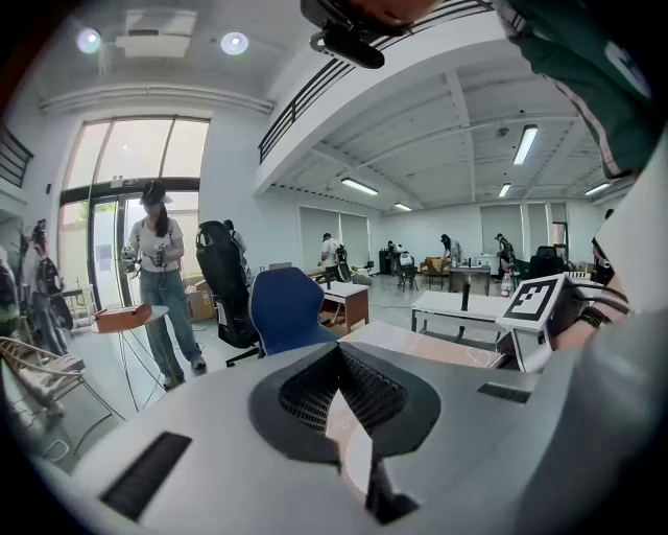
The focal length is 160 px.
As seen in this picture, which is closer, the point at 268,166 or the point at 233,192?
the point at 268,166

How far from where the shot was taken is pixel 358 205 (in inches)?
216.84

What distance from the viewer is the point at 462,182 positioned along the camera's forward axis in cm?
312.1

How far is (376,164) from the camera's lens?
2.717m

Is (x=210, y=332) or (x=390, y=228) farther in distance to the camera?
(x=390, y=228)

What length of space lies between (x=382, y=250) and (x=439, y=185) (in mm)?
3117

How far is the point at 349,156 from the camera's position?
2.380 m

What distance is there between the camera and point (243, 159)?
110.72 inches

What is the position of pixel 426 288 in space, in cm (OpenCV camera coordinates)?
(245.2, 60.7, 386.8)

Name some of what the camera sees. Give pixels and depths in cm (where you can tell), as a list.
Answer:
- blue chair (284, 308): 82.9 cm
- person (162, 283)

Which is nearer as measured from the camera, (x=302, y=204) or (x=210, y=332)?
(x=210, y=332)

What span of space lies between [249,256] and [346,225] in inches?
127.87

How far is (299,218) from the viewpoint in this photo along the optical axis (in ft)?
12.754

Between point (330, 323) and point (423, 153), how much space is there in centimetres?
319.0

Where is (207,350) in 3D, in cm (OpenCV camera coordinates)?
(-134.2, 88.5, 126.5)

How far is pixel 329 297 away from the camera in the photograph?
1659 mm

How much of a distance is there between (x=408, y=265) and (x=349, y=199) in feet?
9.043

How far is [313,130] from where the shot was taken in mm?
1459
